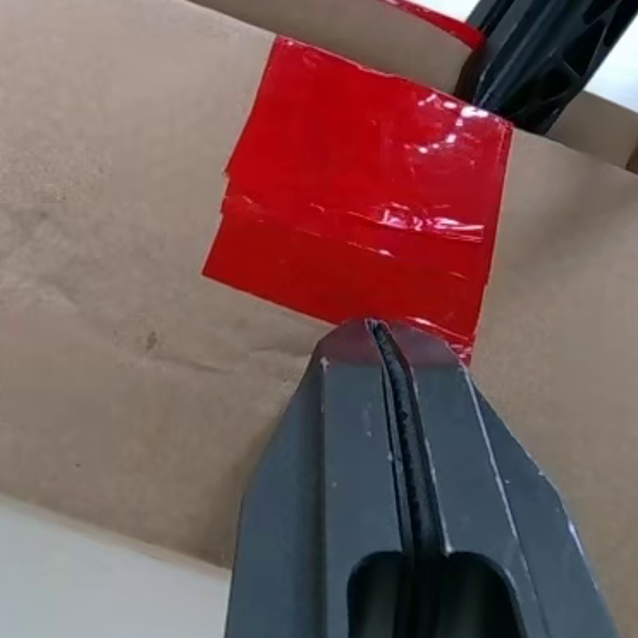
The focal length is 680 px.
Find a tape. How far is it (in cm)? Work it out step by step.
Position in the image: (356, 191)
Edges: (232, 155), (495, 243)
Apparent span = sqrt((495 - 232)^2 + (243 - 155)^2) = 277 px
Real span: about 4.8 cm
Distance = focal length * real span / apparent span = 680 * 4.8 / 277 = 11.8 cm
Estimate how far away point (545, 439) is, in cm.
10.5
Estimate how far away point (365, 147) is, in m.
0.120
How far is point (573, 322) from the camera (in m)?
0.114
